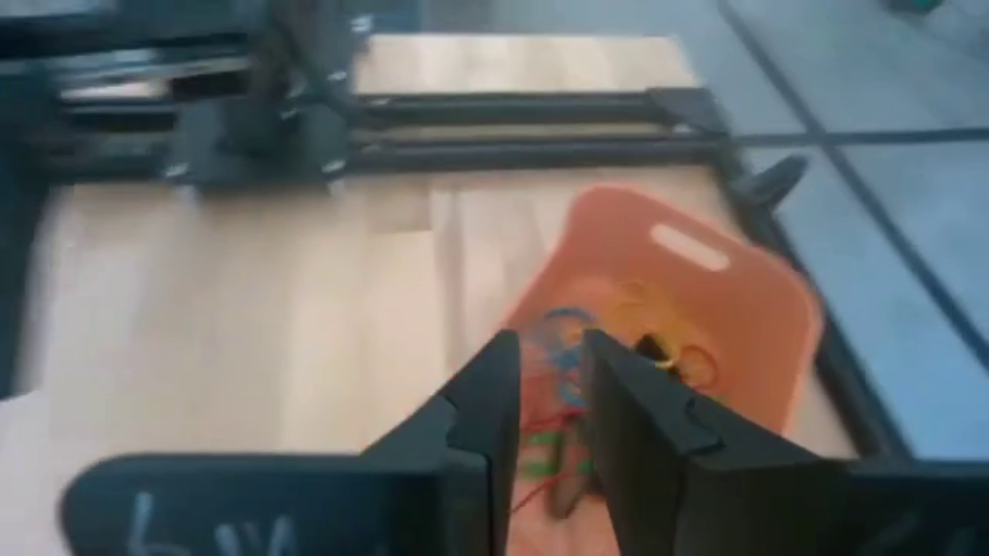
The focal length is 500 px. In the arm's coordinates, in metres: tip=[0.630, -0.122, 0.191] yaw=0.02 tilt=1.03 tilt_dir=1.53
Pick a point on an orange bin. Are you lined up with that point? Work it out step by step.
Orange bin: pixel (646, 275)
Spot straight below the gripper: (476, 536)
Offset right in the image ~ 0.106 m
Offset up in the image ~ 0.150 m
Image right, in the arm's axes = (cos(yaw), sin(yaw)) = (cos(0.02), sin(0.02)) = (1.000, 0.020)
Image up, in the arm's axes = (-sin(yaw), cos(yaw)) = (-0.020, 1.000)
Move = offset right * image right + offset up * image up = 0.106 * (1.000, 0.020) + 0.150 * (-0.020, 1.000) = (0.103, 0.152) m
Target = tip + move = (0.630, -0.122) + (0.103, 0.152) = (0.733, 0.030) m
Distance to move = sqrt(0.103**2 + 0.152**2) = 0.184 m
Lined up (within 0.02 m)? 0.184 >= 0.02, so no
